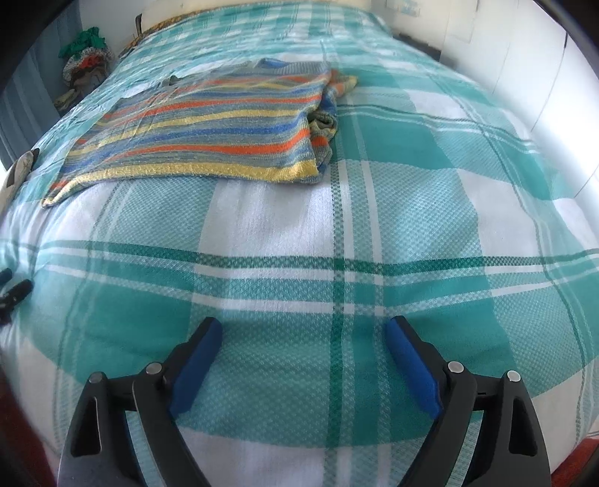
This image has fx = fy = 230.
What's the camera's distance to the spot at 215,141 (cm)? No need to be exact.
About 15 cm.
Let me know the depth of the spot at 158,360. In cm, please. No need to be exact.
About 8 cm.
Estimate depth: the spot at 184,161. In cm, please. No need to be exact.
About 14 cm.
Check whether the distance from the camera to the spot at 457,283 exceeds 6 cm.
Yes.
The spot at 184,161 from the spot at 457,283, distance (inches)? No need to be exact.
About 7 in.
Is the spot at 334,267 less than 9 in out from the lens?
Yes.
